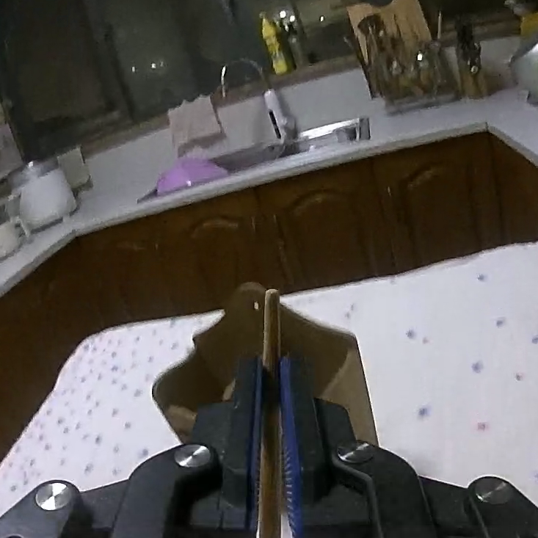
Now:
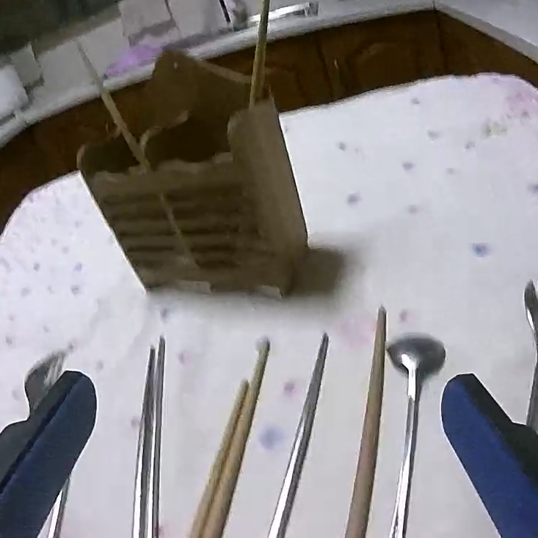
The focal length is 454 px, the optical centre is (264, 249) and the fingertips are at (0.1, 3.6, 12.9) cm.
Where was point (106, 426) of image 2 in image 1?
out of view
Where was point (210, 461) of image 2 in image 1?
out of view
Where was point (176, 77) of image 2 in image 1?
[255, 315]
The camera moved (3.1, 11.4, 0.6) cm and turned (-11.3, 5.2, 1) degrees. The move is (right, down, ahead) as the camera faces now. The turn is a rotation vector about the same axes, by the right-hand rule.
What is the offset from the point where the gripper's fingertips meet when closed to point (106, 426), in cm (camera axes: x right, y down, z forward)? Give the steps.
Match in image 1: out of view, so can't triangulate
Estimated depth ≈ 27.5 cm
Right of the camera ≈ -10.7 cm
Down from the camera ≈ 11.9 cm
Offset = (right, down, depth) − fingertips = (-10.7, 11.9, 27.5) − (0.1, 3.6, 12.9) = (-10.8, 8.3, 14.6) cm
Between the fingers? no
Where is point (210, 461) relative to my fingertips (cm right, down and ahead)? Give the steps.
Match in image 1: out of view, so can't triangulate
Estimated depth ≈ 23.5 cm
Right of the camera ≈ -3.1 cm
Down from the camera ≈ 11.9 cm
Offset = (right, down, depth) − fingertips = (-3.1, 11.9, 23.5) − (0.1, 3.6, 12.9) = (-3.2, 8.3, 10.6) cm
Between the fingers? no
